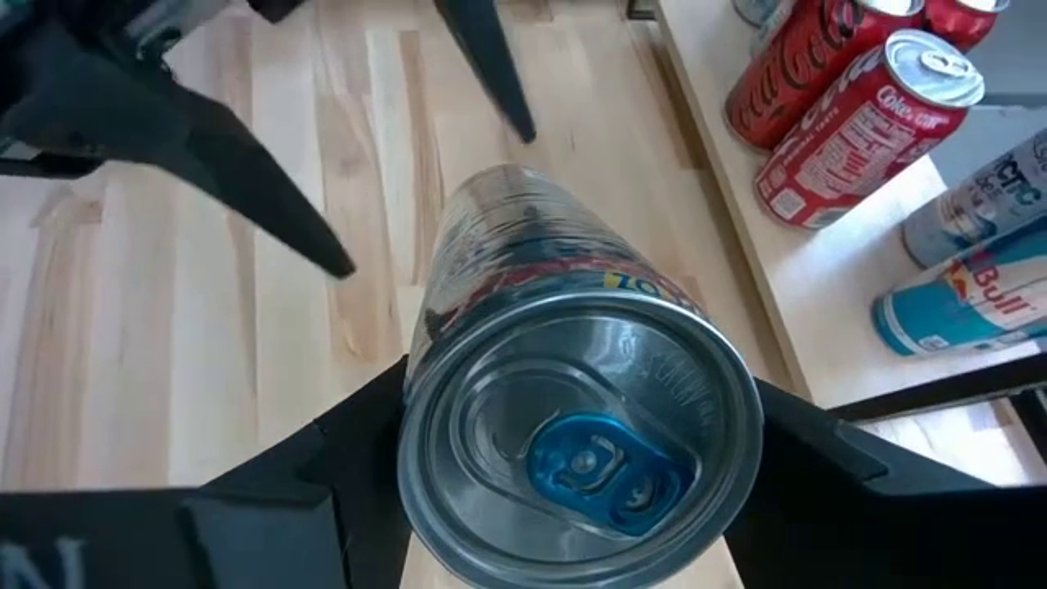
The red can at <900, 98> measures 6.2 cm across.
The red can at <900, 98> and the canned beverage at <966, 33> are 10.4 cm apart.
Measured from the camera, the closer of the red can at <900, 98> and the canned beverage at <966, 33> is the red can.
